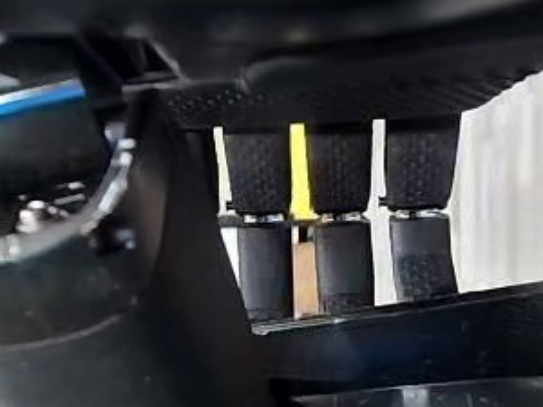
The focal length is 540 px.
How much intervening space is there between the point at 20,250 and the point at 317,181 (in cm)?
9.2

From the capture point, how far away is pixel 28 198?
0.208ft

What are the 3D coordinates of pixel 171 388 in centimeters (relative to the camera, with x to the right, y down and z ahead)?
(-1.2, 2.3, 6.4)

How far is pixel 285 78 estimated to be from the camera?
0.066m

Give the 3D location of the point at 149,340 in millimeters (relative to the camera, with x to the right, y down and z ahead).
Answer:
(-14, 16, 61)

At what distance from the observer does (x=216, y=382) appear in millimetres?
70

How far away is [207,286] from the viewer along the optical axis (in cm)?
7.1

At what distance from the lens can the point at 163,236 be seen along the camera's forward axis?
0.062 metres

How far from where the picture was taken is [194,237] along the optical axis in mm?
69

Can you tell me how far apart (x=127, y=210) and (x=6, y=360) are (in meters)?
0.022

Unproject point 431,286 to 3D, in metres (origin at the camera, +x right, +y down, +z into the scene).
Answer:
(0.039, 0.021, 0.131)

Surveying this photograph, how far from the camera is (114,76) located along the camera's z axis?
64 mm

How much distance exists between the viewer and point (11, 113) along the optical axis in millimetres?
61

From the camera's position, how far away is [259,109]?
8.6 centimetres
